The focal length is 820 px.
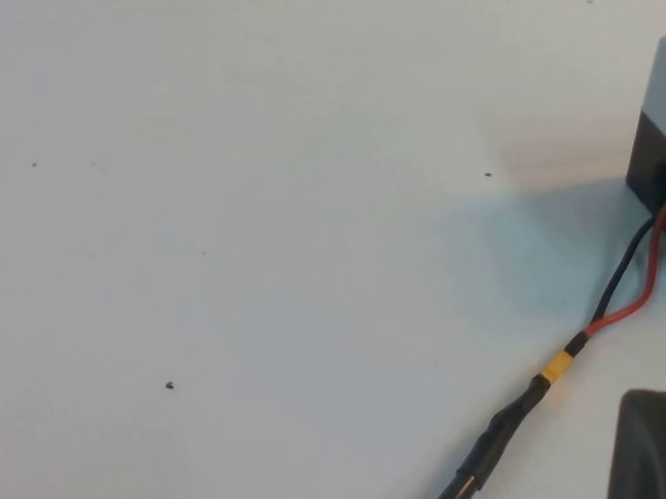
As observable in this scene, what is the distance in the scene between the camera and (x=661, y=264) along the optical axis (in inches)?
12.45

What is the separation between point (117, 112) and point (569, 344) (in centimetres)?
26.5

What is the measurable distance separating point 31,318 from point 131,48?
0.224m

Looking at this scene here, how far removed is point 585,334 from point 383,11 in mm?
287

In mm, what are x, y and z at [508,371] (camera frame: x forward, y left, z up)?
(280, -60, -42)

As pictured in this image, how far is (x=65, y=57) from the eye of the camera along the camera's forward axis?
48.5 cm

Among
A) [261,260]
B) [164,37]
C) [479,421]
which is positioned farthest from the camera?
[164,37]

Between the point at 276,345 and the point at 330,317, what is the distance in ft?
0.078

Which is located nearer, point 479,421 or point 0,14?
point 479,421

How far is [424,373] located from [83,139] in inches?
8.85

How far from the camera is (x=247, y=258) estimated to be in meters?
0.336

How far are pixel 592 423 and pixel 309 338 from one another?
10.2cm

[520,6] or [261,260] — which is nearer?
[261,260]

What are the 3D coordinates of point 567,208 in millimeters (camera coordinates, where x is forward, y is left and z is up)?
(347, -100, 17)

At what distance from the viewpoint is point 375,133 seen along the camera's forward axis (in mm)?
402

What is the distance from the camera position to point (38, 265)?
0.342 meters

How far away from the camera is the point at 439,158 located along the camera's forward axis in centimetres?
38.2

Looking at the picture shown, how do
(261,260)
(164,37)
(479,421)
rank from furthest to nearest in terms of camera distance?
(164,37), (261,260), (479,421)

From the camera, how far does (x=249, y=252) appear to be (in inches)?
13.36

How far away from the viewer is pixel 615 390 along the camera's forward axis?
0.887 ft

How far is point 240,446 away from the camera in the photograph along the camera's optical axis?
0.264 meters

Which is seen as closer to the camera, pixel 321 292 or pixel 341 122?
pixel 321 292

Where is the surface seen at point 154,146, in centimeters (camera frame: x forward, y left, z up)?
(40.6, 8.6, 5.0)
